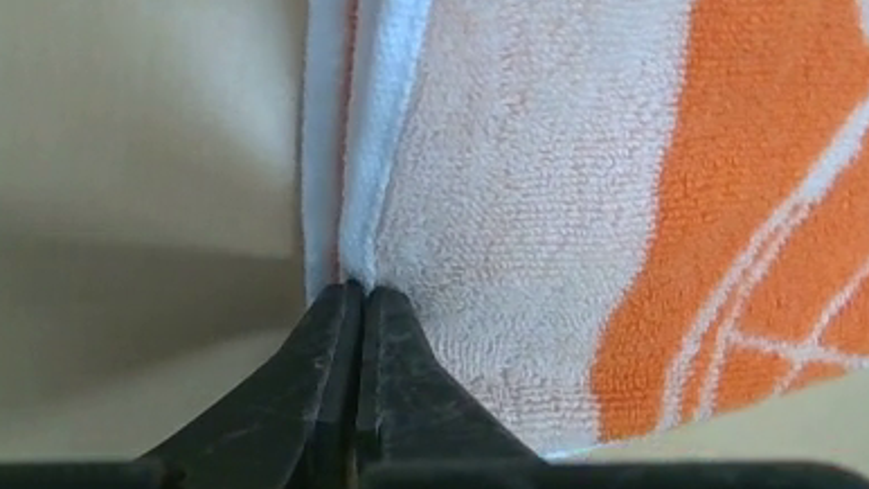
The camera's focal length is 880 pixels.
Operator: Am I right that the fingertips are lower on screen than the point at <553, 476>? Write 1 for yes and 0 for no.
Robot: 0
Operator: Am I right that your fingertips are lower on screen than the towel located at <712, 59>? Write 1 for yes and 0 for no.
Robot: 1
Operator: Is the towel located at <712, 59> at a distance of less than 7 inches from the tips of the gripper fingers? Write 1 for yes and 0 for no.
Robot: 1
